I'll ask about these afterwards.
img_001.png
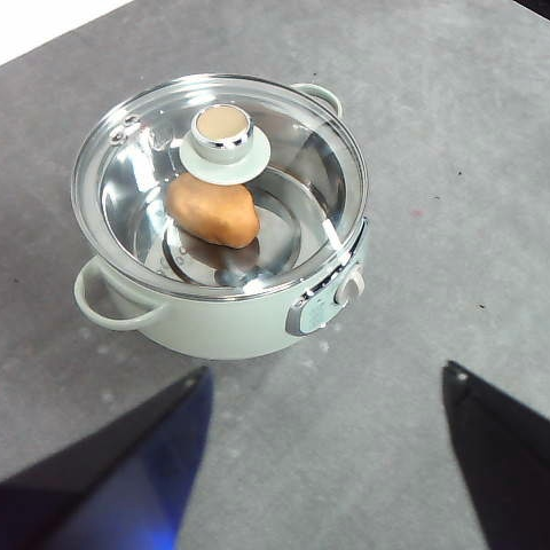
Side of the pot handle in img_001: left.
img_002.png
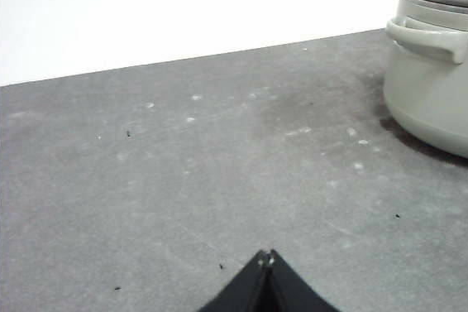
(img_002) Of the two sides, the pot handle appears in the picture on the right.
